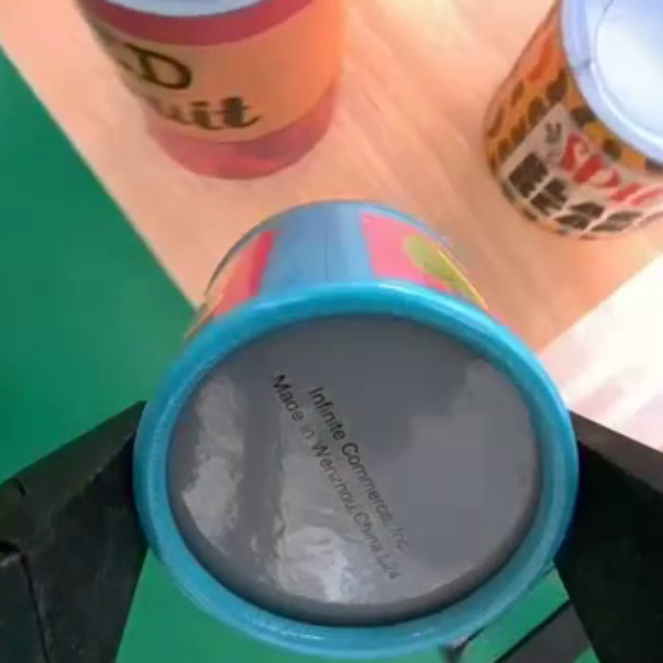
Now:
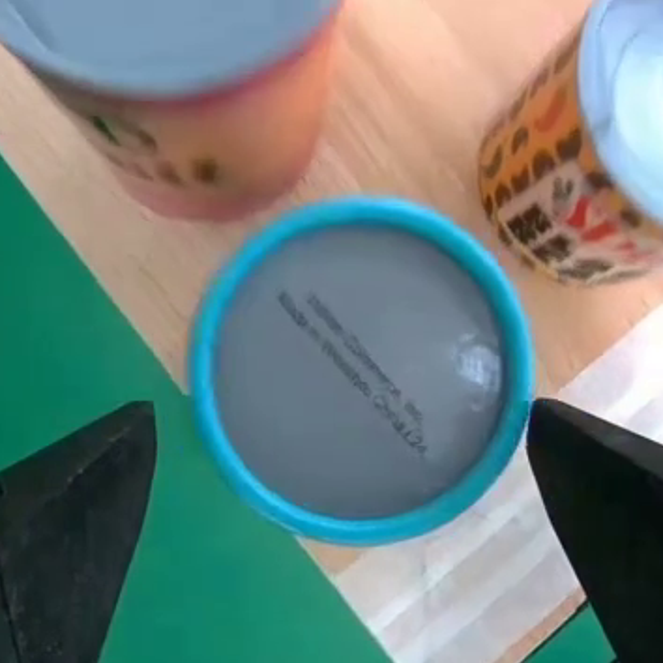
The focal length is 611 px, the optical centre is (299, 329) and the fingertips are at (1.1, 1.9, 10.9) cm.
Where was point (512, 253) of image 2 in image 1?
[515, 208]
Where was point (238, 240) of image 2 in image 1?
[264, 194]
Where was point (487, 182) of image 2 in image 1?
[491, 141]
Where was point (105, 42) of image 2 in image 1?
out of view
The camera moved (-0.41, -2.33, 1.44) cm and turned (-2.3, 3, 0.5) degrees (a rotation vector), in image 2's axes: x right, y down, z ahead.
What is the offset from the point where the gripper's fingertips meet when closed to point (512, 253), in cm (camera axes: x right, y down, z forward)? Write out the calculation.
In image 1: (515, 208)
Lens distortion: small
With the camera's turn undone = (515, 208) rotated by (2.3, -3, -0.5) degrees = (480, 183)
Parallax in y = 183 - 253 = -70 px
Pixels from centre = 183 - 329 = -146 px
Depth = (focal length * move down - pixels from centre * move ahead) / parallax = (611 * (-2.33) - (-146) * 1.44) / (-70) = (-1423.63 - (-210.24)) / (-70) = -1213.39 / (-70) = 17.3 cm
Right of the camera = (x - centre x) * depth / focal length = (512 - 299) * 17.3 / 611 = 6.0 cm
Down from the camera = (y - centre y) * depth / focal length = (253 - 329) * 17.3 / 611 = -2.2 cm
Offset = (right, down, depth) - fingertips = (6.0, -2.2, 17.3) - (1.1, 1.9, 10.9) = (4.9, -4.1, 6.4) cm
Between the fingers? no
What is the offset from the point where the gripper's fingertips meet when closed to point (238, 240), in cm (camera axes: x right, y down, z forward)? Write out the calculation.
In image 1: (264, 194)
Lens distortion: small
With the camera's turn undone = (264, 194) rotated by (2.3, -3, -0.5) degrees = (230, 168)
Parallax in y = 168 - 240 = -72 px
Pixels from centre = 168 - 329 = -161 px
Depth = (focal length * move down - pixels from centre * move ahead) / parallax = (611 * (-2.33) - (-161) * 1.44) / (-72) = (-1423.63 - (-231.84)) / (-72) = -1191.79 / (-72) = 16.6 cm
Right of the camera = (x - centre x) * depth / focal length = (238 - 299) * 16.6 / 611 = -1.7 cm
Down from the camera = (y - centre y) * depth / focal length = (240 - 329) * 16.6 / 611 = -2.4 cm
Offset = (right, down, depth) - fingertips = (-1.7, -2.4, 16.6) - (1.1, 1.9, 10.9) = (-2.8, -4.3, 5.7) cm
Between the fingers? no
